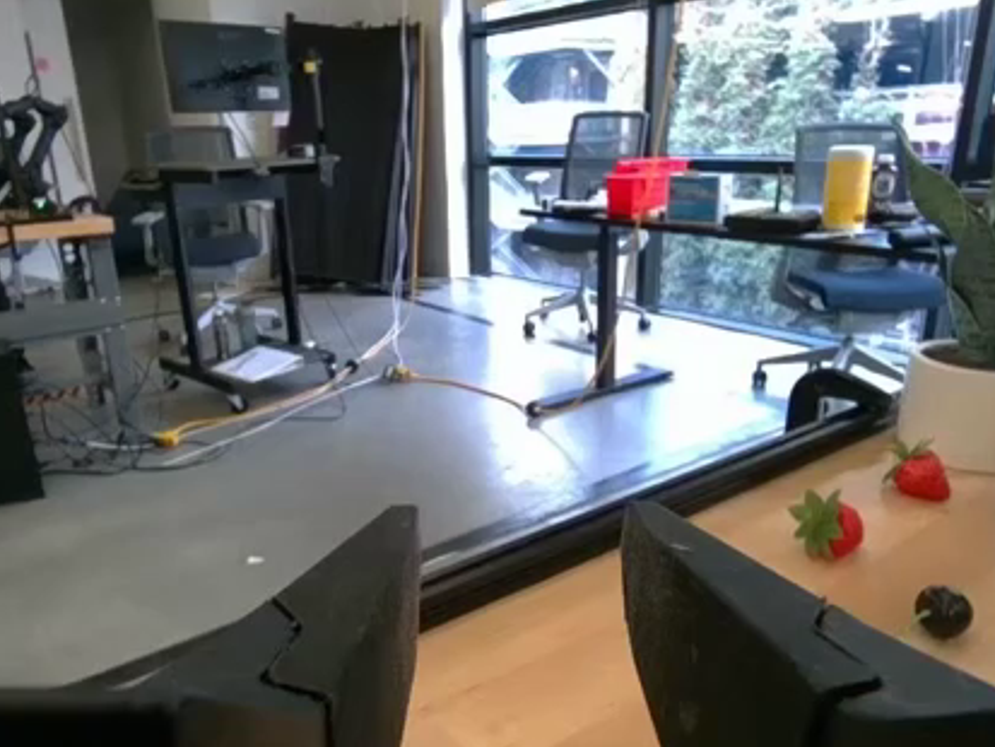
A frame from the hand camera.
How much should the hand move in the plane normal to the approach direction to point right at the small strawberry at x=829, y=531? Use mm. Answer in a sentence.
In gripper coordinates, pointing the fingers straight at the small strawberry at x=829, y=531 calls for a shift of 205 mm to the right and 164 mm down.

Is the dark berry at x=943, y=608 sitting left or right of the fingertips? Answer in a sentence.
Relative to my fingers, the dark berry at x=943, y=608 is on my right.

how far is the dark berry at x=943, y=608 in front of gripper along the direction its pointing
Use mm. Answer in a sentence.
In the gripper's forward direction, the gap from the tips to the dark berry at x=943, y=608 measures 232 mm.

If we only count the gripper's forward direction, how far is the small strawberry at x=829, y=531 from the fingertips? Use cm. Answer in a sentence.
Counting only the direction the gripper points, the small strawberry at x=829, y=531 is ahead of the jaw tips by 30.2 cm.

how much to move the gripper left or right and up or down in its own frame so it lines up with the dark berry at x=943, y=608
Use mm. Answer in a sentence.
The sideways and vertical offset from the gripper's axis to the dark berry at x=943, y=608 is 232 mm to the right and 169 mm down.

